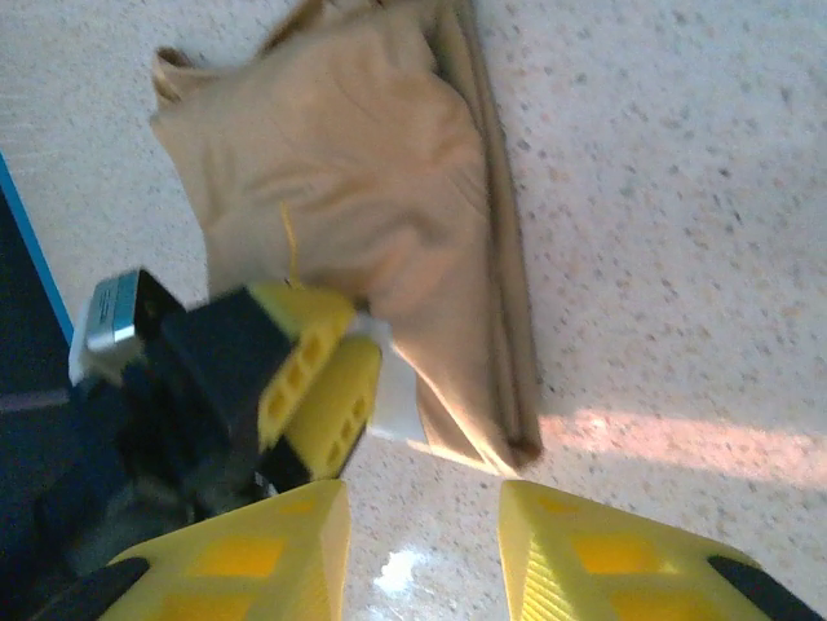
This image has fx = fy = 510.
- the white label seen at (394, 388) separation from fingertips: 14.1 centimeters
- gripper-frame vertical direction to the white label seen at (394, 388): down
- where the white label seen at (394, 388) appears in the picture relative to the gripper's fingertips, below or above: above
